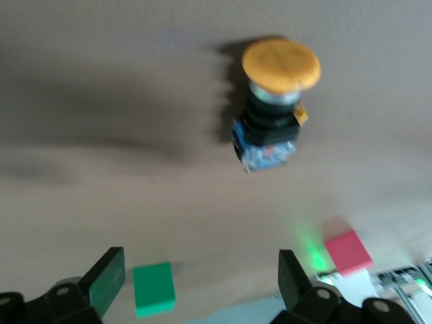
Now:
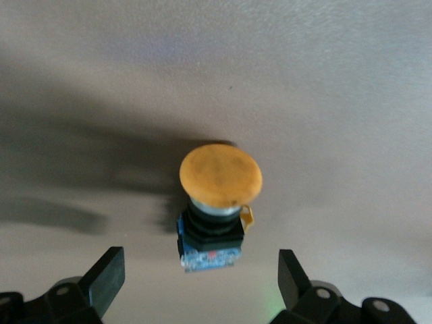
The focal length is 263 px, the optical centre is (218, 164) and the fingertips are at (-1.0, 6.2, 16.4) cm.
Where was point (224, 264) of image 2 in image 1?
[279, 163]
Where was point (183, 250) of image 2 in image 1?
[243, 150]
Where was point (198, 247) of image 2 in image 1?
[258, 142]
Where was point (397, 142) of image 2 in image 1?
out of view
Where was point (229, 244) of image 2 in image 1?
[286, 138]
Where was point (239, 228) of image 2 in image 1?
[295, 121]
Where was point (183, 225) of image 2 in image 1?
[243, 125]
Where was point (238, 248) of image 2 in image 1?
[293, 142]
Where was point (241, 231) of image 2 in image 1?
[297, 124]
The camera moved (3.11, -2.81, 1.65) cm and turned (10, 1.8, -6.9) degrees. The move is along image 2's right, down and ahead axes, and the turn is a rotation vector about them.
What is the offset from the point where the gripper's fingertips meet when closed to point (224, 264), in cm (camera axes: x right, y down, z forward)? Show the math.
In image 1: (279, 163)
Lens distortion: small
With the camera's turn undone = (279, 163) rotated by (-10, -1.8, 6.9) degrees = (268, 216)
Parallax in y = 216 - 264 = -48 px
Pixels from centre = 216 - 164 = 52 px
Depth = (focal length * move down - pixels from centre * move ahead) / parallax = (263 * (-2.81) - 52 * 1.65) / (-48) = (-739.03 - 85.8) / (-48) = -824.83 / (-48) = 17.2 cm
Right of the camera = (x - centre x) * depth / focal length = (224 - 218) * 17.2 / 263 = 0.4 cm
Down from the camera = (y - centre y) * depth / focal length = (264 - 164) * 17.2 / 263 = 6.5 cm
Offset = (right, down, depth) - fingertips = (0.4, 6.5, 17.2) - (-1.0, 6.2, 16.4) = (1.4, 0.3, 0.8) cm
Between the fingers? maybe
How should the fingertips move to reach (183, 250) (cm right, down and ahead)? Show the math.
In image 1: (243, 150)
Lens distortion: small
With the camera's turn undone = (243, 150) rotated by (-10, -1.8, 6.9) degrees = (234, 199)
Parallax in x = 234 - 183 = 51 px
Pixels from centre = 234 - 218 = 16 px
Depth = (focal length * move right - pixels from centre * move ahead) / parallax = (263 * 3.11 - 16 * 1.65) / 51 = (817.93 - 26.4) / 51 = 791.53 / 51 = 15.5 cm
Right of the camera = (x - centre x) * depth / focal length = (183 - 218) * 15.5 / 263 = -2.1 cm
Down from the camera = (y - centre y) * depth / focal length = (250 - 164) * 15.5 / 263 = 5.1 cm
Offset = (right, down, depth) - fingertips = (-2.1, 5.1, 15.5) - (-1.0, 6.2, 16.4) = (-1.1, -1.1, -0.9) cm
Between the fingers? maybe
